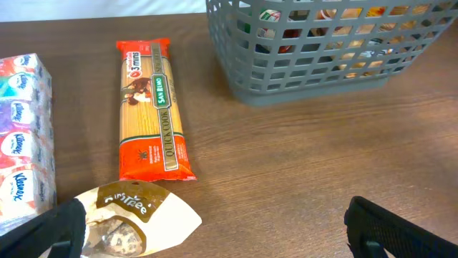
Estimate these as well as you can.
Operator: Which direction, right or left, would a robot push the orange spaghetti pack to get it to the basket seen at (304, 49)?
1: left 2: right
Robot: 2
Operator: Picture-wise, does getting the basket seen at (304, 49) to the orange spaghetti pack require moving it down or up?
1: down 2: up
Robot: 1
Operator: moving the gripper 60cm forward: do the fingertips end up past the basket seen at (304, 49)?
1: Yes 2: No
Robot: 1
